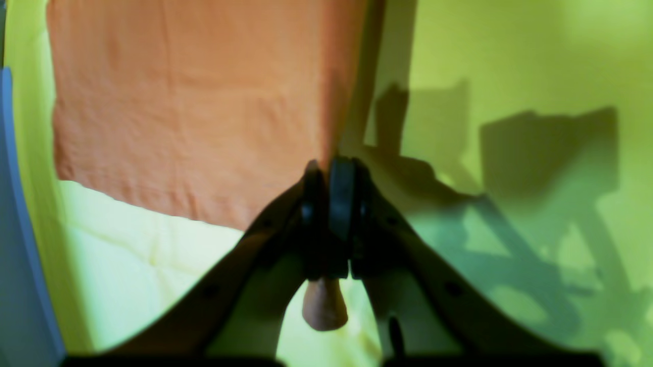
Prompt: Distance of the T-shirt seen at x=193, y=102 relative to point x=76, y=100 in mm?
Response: about 147 mm

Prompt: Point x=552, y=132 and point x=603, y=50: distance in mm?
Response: about 32 mm

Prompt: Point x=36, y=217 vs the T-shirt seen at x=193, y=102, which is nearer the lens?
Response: the T-shirt seen at x=193, y=102

